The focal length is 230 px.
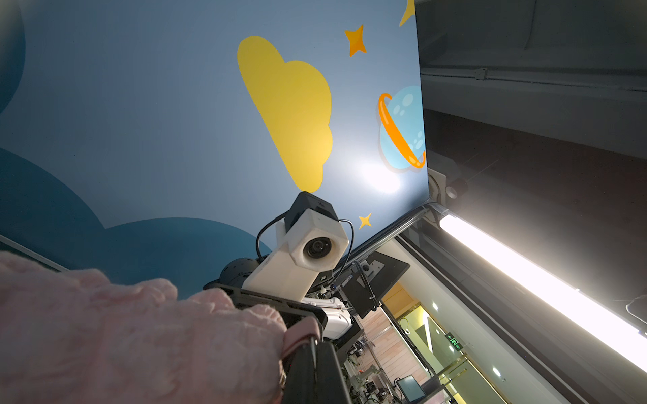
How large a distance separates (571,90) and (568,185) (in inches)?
31.36

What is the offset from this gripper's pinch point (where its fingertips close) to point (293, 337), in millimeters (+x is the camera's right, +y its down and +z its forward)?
(-11, -3, 2)

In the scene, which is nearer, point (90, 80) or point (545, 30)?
point (90, 80)

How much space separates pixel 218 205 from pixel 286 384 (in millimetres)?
543

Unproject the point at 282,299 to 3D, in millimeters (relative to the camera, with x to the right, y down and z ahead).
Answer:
(-32, 66, 201)

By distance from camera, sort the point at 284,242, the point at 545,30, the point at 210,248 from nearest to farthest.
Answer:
the point at 284,242
the point at 210,248
the point at 545,30

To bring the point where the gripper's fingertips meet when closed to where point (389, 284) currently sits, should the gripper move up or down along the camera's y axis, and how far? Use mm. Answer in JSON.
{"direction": "down", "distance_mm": 138}

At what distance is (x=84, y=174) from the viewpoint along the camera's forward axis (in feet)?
1.385

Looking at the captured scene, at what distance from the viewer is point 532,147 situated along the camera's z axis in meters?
1.813

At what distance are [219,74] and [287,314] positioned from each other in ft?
1.448

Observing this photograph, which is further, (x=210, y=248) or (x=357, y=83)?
(x=210, y=248)

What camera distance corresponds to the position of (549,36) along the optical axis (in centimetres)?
148.6

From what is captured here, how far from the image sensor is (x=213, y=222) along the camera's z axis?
1.868 feet

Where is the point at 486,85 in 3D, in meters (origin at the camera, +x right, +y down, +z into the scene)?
(1.179, -0.888, 1.592)

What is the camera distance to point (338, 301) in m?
0.509

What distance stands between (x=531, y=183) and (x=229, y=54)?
7.894 ft

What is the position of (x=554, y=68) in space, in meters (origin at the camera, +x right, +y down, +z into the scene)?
(1.484, -0.899, 1.431)

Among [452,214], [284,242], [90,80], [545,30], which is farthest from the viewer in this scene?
[545,30]

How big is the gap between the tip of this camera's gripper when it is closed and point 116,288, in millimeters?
95

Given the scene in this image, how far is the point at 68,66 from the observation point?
0.349m

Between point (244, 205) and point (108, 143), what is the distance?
0.902 feet

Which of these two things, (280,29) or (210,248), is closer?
(280,29)

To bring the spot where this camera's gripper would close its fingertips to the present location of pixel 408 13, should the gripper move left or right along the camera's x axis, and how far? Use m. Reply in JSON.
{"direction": "right", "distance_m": 0.204}

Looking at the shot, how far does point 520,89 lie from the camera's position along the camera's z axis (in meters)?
1.404

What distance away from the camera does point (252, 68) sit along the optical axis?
0.446m

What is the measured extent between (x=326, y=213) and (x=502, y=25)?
240.4 centimetres

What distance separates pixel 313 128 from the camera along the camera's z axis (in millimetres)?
552
